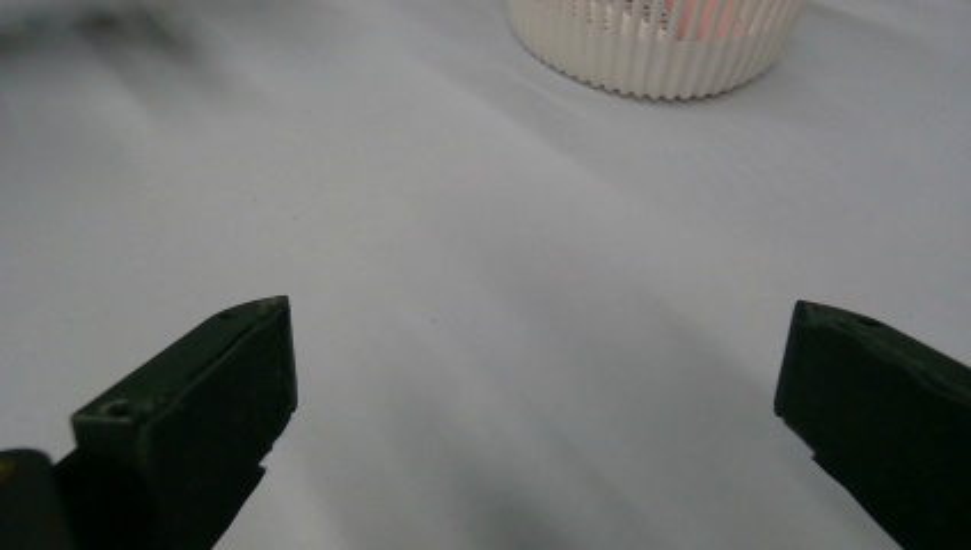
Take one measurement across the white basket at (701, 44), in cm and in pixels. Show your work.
Real span ≈ 11.6 cm
Edges: (530, 49), (779, 49)
Apparent span = 779 − 530 = 249 px
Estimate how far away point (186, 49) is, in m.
0.297
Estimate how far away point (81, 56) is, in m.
0.300
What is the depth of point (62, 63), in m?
0.296
